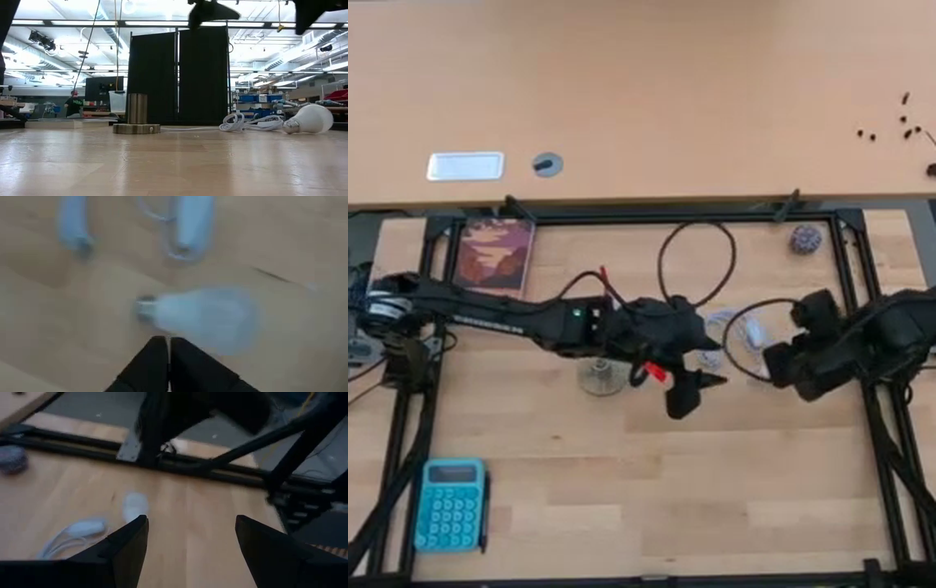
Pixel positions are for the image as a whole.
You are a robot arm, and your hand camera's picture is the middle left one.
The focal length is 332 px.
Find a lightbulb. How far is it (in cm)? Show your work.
Pixel: (202, 316)
Opposite edges: (149, 321), (254, 321)
Apparent size = 254 − 149 = 105 px
True size ≈ 9.7 cm
Distance from the camera = focal length × true size ÷ apparent size = 332 × 9.7 ÷ 105 = 30.7 cm
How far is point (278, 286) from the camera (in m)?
0.304
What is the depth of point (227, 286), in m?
0.310
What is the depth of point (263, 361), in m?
0.301
